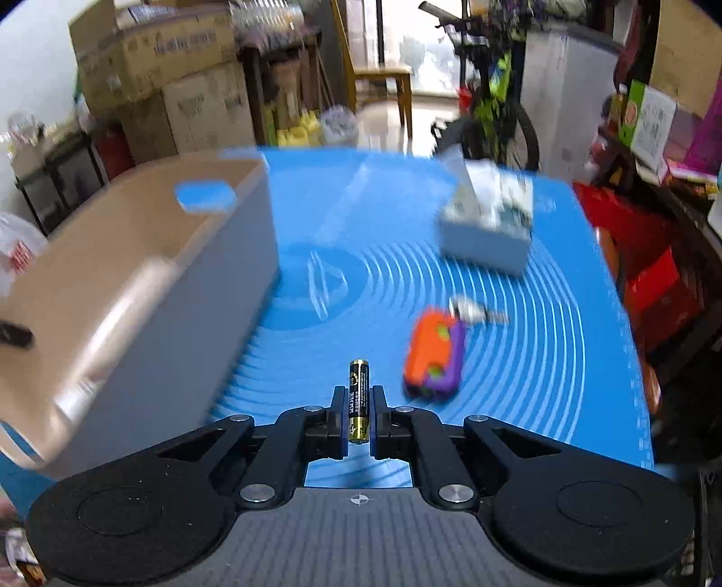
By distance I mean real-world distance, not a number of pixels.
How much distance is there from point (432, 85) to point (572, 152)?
77.19 inches

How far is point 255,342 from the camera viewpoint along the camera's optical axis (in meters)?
0.272

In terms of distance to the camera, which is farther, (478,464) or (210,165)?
(210,165)

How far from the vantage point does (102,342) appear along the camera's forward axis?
0.892 feet

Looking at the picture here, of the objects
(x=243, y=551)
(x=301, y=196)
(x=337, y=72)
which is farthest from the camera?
(x=337, y=72)

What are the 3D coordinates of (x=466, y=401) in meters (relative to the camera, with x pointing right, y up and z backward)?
(0.076, -0.059, -0.228)

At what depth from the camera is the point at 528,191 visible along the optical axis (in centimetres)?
32.6

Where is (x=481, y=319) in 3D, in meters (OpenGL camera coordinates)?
(0.103, -0.001, -0.275)

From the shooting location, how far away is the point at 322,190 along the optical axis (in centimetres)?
43.7

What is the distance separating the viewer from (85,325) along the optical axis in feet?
0.855

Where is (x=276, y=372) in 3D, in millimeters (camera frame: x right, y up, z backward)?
(-64, -41, -251)

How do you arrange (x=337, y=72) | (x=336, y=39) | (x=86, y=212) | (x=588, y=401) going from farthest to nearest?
(x=337, y=72), (x=336, y=39), (x=86, y=212), (x=588, y=401)

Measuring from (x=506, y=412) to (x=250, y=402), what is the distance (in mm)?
186

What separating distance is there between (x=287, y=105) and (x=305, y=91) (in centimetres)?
20.0

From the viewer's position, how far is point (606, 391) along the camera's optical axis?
0.716 ft

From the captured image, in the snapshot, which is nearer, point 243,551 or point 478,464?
point 243,551

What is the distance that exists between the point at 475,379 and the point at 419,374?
4.8 cm

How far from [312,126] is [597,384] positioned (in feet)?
5.357

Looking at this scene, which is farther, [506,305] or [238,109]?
[238,109]

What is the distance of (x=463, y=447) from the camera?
0.280 feet

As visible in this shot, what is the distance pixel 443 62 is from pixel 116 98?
8.695 ft

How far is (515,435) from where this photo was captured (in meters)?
0.079

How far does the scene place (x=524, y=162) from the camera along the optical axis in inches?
46.87
